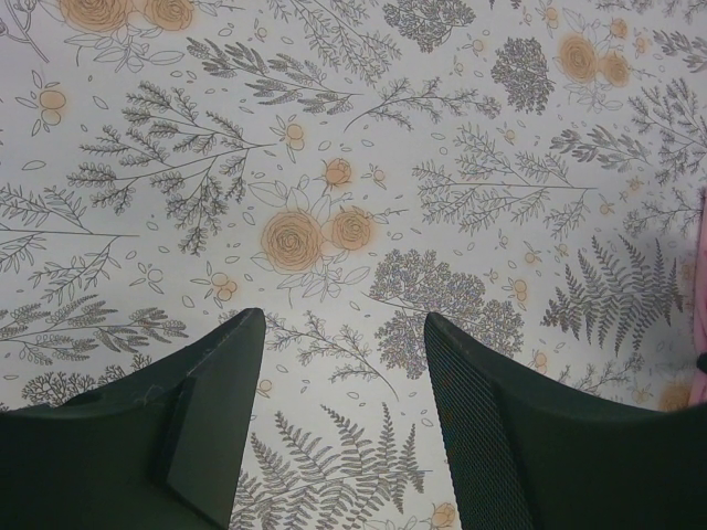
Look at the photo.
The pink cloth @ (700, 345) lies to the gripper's right.
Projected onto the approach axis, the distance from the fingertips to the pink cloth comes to 11.5 centimetres.
